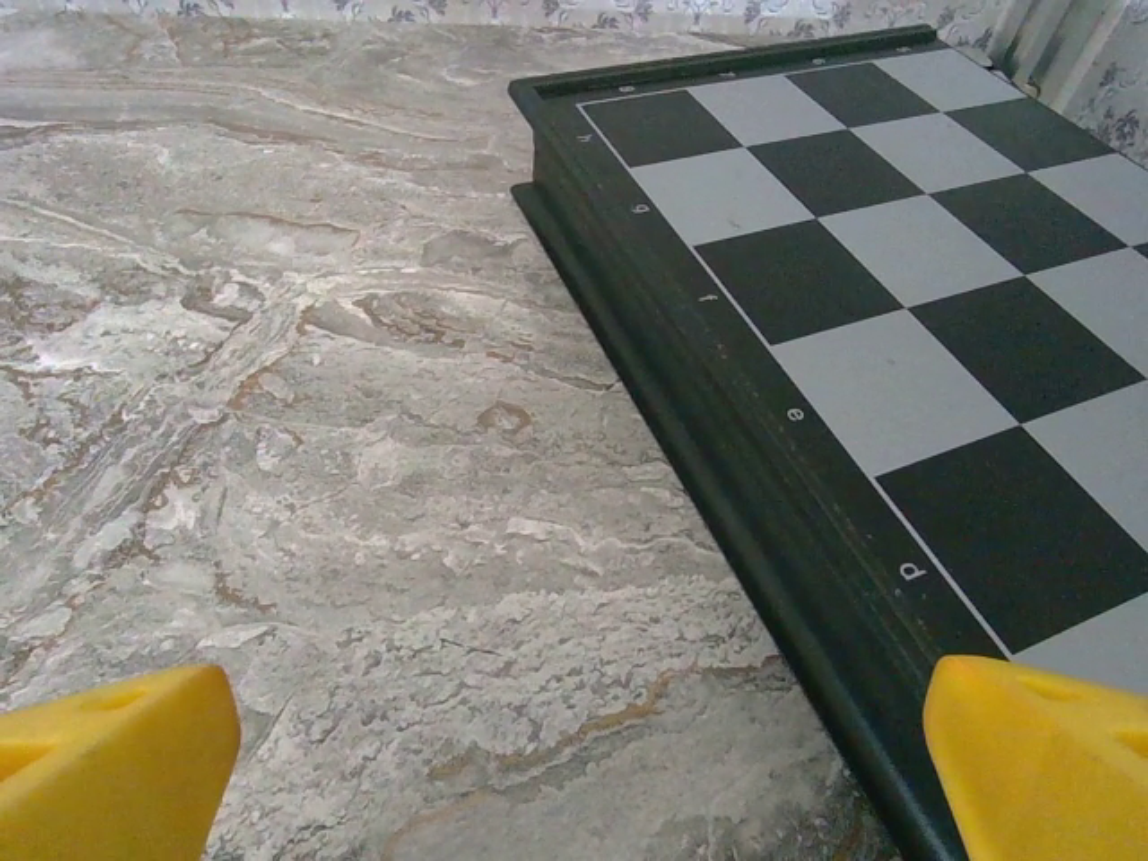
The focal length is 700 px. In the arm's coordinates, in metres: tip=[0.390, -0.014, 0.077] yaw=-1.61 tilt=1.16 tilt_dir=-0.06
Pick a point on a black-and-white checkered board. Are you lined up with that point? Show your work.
Black-and-white checkered board: at (926, 243)
Spot straight below the gripper: (570, 808)
Offset right in the image: about 0.098 m
Offset up in the image: about 0.130 m
Image right, in the arm's axes = (cos(yaw), sin(yaw)) = (cos(-1.61), sin(-1.61)) = (-0.039, -0.999)
Image up, in the arm's axes = (-sin(yaw), cos(yaw)) = (0.999, -0.039)
Move = offset right * image right + offset up * image up = 0.098 * (-0.039, -0.999) + 0.130 * (0.999, -0.039) = (0.126, -0.103) m
Goal = tip + move = (0.390, -0.014) + (0.126, -0.103) = (0.516, -0.117) m
Distance to move = sqrt(0.126^2 + (-0.103)^2) = 0.163 m
Lined up (within 0.02 m)? 0.163 >= 0.02, so no
